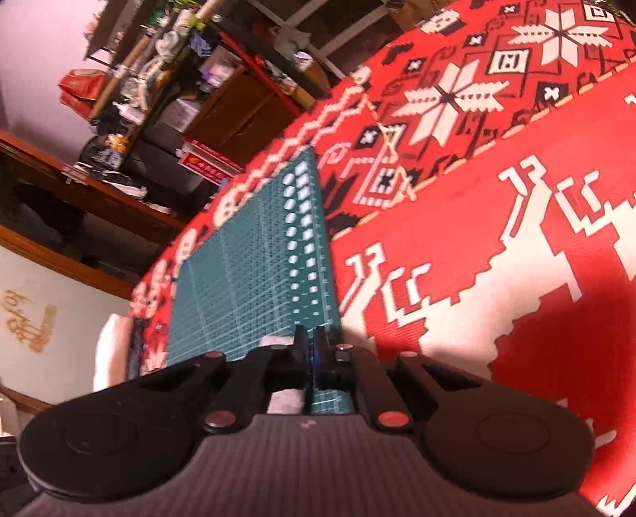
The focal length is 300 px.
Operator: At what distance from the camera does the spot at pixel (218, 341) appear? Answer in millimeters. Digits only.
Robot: 287
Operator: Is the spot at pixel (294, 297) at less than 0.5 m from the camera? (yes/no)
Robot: yes
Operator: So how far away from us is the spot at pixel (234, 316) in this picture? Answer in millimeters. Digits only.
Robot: 281
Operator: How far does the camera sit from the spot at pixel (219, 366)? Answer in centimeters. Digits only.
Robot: 8.2
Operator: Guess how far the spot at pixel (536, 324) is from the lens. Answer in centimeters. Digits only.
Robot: 10.1
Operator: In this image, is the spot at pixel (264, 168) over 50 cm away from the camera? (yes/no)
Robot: no
